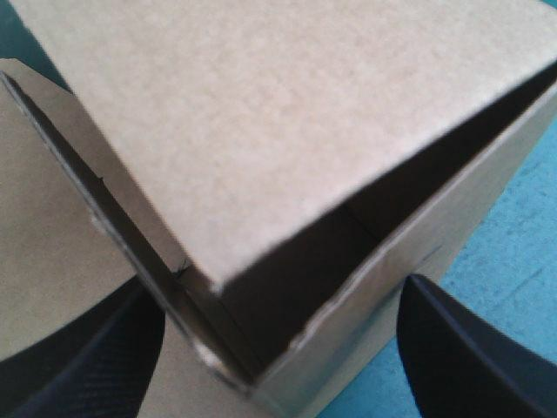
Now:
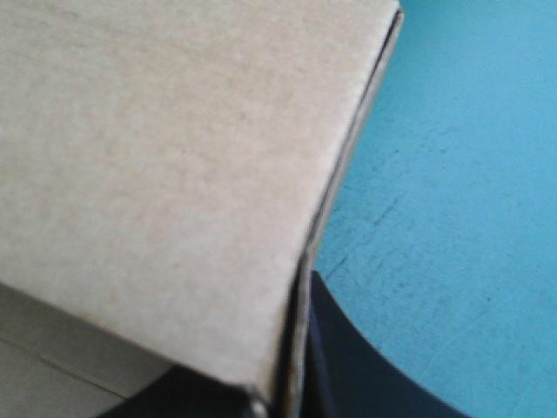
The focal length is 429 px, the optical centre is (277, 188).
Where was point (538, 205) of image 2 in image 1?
out of view
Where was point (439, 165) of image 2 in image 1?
out of view
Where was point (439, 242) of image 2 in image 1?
out of view
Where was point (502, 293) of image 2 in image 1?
out of view
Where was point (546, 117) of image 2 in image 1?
out of view
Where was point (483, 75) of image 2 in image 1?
out of view
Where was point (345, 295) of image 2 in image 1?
[523, 306]
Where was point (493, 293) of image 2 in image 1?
out of view
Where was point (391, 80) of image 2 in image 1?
out of view
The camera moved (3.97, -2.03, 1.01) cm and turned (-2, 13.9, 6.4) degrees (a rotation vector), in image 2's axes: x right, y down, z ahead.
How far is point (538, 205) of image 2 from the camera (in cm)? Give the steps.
Same point in image 1: out of view, so can't triangulate
Depth by eye ≈ 28.9 cm
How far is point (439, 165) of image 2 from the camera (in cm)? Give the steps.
Same point in image 1: out of view, so can't triangulate
Depth by eye ≈ 29.9 cm
